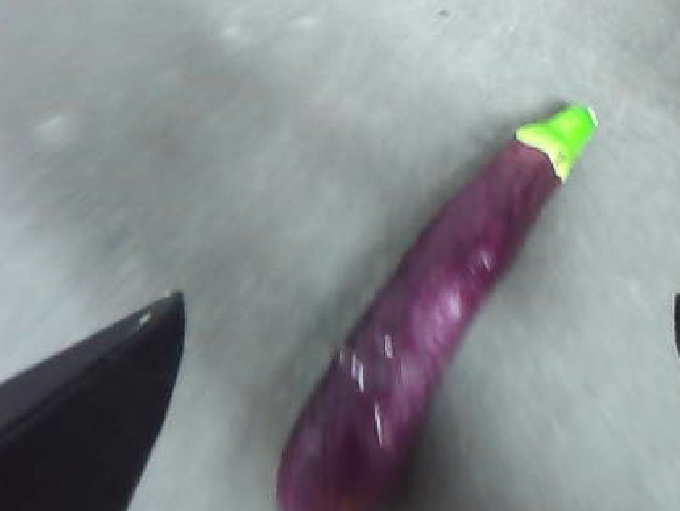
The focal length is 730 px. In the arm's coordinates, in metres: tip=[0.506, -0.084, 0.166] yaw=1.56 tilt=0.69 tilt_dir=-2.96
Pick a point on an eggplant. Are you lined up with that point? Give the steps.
Eggplant: at (421, 334)
Going straight down, the gripper lands at: (495, 360)
Error right in the picture ≈ -0.022 m
Error up in the picture ≈ 0.007 m
Picture right, in the arm's axes = (cos(yaw), sin(yaw)) = (cos(1.56), sin(1.56)) = (0.011, 1.000)
Picture up, in the arm's axes = (-sin(yaw), cos(yaw)) = (-1.000, 0.011)
Move = error right × picture right + error up × picture up = -0.022 × (0.011, 1.000) + 0.007 × (-1.000, 0.011) = (-0.007, -0.022) m
New position = tip + move = (0.506, -0.084) + (-0.007, -0.022) = (0.499, -0.106) m
Distance to move = √((-0.007)² + (-0.022)²) = 0.023 m
Lined up (within 0.02 m)? 0.023 ≥ 0.02, so no
